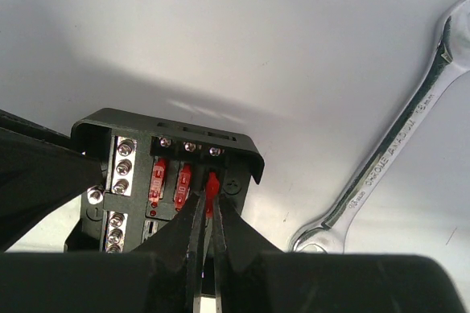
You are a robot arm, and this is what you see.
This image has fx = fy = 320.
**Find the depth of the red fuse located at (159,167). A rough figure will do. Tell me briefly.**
Somewhere near 15 cm.

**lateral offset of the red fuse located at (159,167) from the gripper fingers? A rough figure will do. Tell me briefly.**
Maybe 2 cm to the left.

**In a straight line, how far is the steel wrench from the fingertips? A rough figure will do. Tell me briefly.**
9 cm away.

